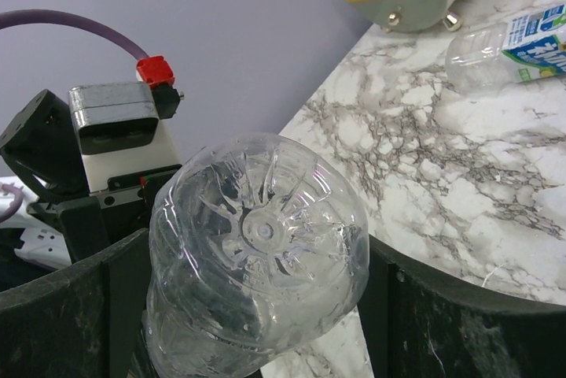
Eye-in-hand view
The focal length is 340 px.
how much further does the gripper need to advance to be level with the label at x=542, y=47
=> Around 26.4cm.
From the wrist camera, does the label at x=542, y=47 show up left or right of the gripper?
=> Right.
